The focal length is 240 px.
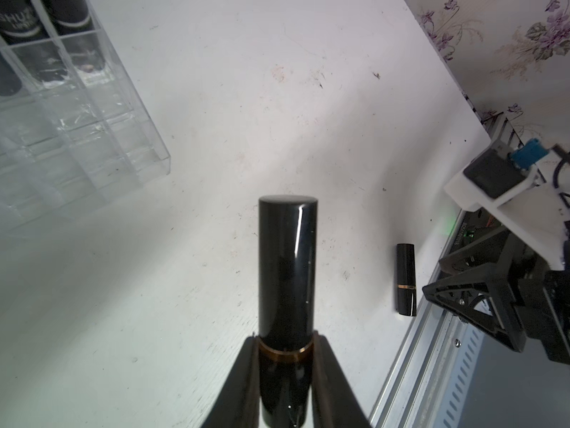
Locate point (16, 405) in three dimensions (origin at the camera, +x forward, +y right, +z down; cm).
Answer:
(14.9, -16.5, 11.0)

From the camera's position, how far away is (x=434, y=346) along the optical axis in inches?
12.16

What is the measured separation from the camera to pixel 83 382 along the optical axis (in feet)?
0.538

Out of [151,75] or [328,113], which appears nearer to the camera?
[151,75]

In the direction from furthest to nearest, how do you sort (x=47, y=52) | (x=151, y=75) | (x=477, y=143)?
1. (x=477, y=143)
2. (x=151, y=75)
3. (x=47, y=52)

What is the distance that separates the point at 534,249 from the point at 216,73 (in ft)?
0.992

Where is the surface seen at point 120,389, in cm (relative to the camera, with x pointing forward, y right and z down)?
(17.2, -11.6, 11.6)

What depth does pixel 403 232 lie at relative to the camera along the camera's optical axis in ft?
1.037

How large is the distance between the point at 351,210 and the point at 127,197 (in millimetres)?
224

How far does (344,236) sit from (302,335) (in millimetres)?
205

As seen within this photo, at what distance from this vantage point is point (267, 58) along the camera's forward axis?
26.5 centimetres

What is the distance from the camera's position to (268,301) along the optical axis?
78 mm

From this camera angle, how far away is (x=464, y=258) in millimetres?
255

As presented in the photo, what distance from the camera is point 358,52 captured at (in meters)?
0.331

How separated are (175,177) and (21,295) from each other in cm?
12.1

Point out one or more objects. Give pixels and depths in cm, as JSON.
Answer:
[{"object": "held lipstick", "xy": [286, 266], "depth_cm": 7.4}]

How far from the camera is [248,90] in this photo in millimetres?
249

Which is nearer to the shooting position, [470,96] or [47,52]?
[47,52]
